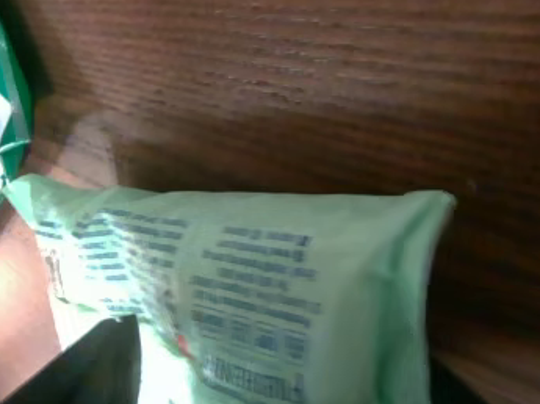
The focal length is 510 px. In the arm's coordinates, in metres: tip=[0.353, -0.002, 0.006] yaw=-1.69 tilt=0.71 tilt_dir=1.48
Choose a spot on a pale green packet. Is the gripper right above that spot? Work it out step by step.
Pale green packet: pixel (270, 282)
Where the gripper would land: (248, 350)
Gap right in the image ≈ 0.009 m
Gap up in the image ≈ 0.024 m
Image right, in the arm's axes = (cos(yaw), sin(yaw)) = (cos(-1.69), sin(-1.69)) = (-0.119, -0.993)
Image up, in the arm's axes = (-sin(yaw), cos(yaw)) = (0.993, -0.119)
Move = gap right × image right + gap up × image up = 0.009 × (-0.119, -0.993) + 0.024 × (0.993, -0.119) = (0.023, -0.012) m
Goal = tip + move = (0.353, -0.002) + (0.023, -0.012) = (0.376, -0.014) m
Distance to move = √(0.023² + (-0.012)²) = 0.026 m
Lined up (within 0.02 m)? 0.026 ≥ 0.02, so no
